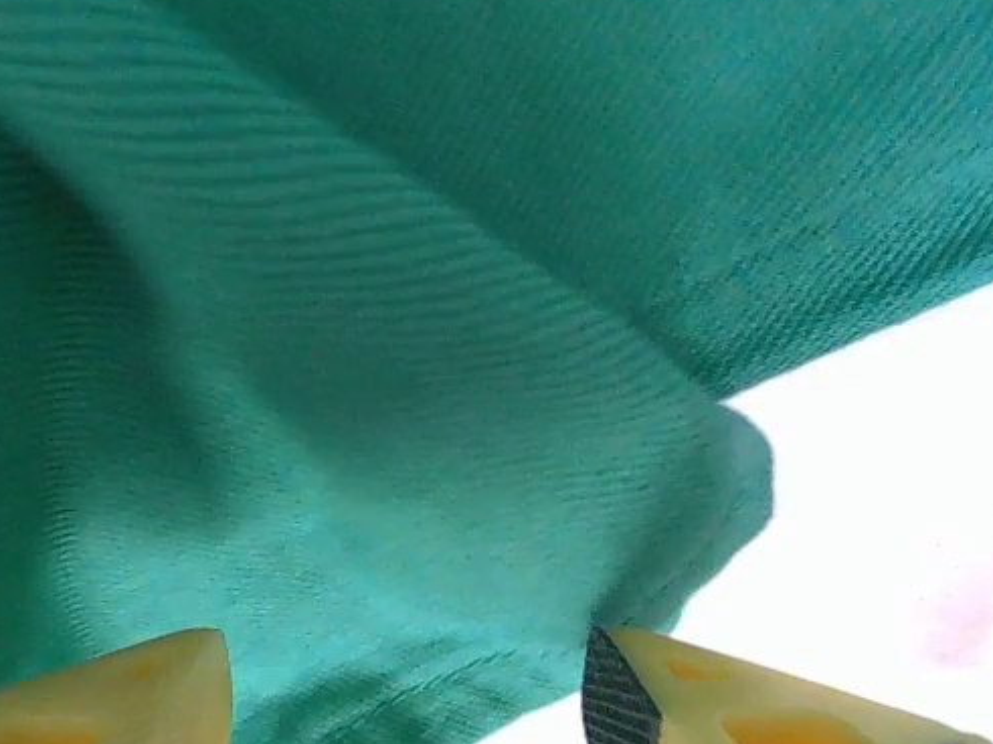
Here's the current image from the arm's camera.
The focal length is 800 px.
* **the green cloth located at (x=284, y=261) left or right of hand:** left
